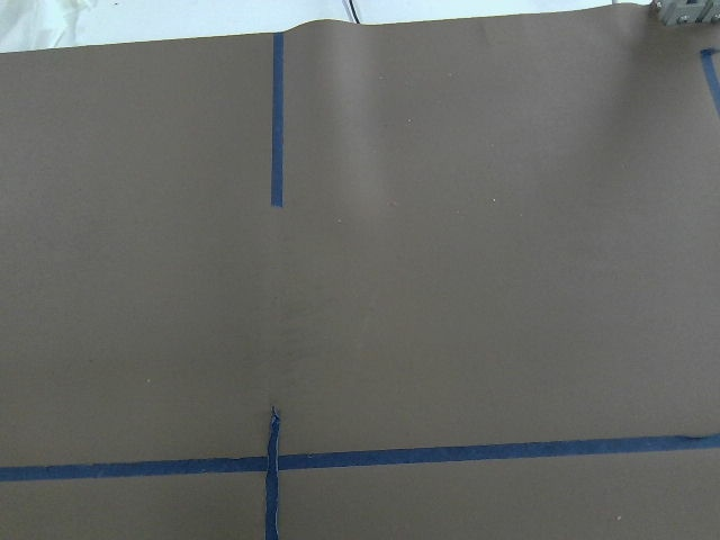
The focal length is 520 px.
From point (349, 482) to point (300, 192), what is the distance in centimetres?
23.6

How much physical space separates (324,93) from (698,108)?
1.100 ft

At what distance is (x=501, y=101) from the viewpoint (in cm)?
47.5

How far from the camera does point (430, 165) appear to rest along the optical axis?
45.5 cm

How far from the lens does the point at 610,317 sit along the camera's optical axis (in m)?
0.400

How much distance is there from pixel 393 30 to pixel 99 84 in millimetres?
290

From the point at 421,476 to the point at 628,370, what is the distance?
0.171 metres

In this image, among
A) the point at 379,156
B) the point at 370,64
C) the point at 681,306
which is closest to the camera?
the point at 681,306

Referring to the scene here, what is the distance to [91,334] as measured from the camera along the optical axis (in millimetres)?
415

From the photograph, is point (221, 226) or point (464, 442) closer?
point (464, 442)

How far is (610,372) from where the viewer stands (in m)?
0.385

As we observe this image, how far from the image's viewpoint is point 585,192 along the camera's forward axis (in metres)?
0.439

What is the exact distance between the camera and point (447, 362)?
0.394 metres

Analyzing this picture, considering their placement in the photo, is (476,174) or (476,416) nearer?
(476,416)

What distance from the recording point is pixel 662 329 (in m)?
0.395

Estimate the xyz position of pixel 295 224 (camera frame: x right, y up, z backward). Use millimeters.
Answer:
(-55, 41, -441)

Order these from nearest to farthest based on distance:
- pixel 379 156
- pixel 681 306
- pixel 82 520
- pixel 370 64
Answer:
pixel 82 520 → pixel 681 306 → pixel 379 156 → pixel 370 64

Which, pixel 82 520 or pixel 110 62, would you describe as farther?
pixel 110 62

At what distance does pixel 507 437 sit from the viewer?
0.372 metres

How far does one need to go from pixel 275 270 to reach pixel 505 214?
196 millimetres

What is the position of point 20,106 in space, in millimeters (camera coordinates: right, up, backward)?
(-326, 160, -500)

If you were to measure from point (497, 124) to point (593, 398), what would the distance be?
245 mm

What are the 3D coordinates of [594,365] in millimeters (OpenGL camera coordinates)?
(173, -68, -387)
